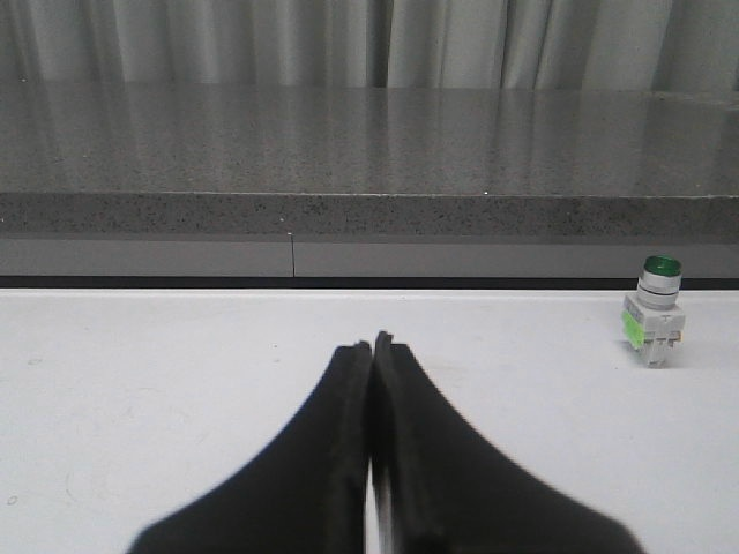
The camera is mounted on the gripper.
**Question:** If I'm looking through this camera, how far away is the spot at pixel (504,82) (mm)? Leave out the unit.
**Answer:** 1091

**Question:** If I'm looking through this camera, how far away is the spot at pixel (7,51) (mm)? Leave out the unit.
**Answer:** 1052

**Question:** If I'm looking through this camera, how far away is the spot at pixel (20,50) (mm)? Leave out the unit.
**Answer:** 1059

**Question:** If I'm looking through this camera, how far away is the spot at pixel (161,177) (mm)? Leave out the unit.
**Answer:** 537

